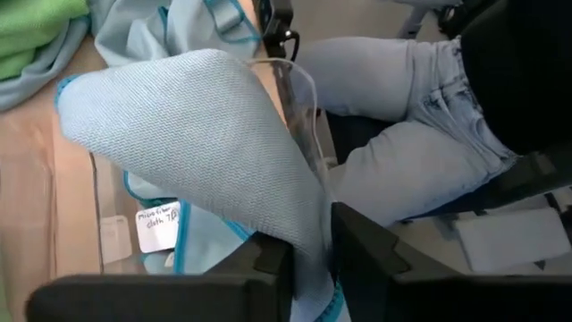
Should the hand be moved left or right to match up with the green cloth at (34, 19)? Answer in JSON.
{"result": "left"}
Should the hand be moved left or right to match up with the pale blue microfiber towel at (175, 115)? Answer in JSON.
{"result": "left"}
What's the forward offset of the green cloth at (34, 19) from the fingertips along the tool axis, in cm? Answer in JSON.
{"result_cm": 17.5}
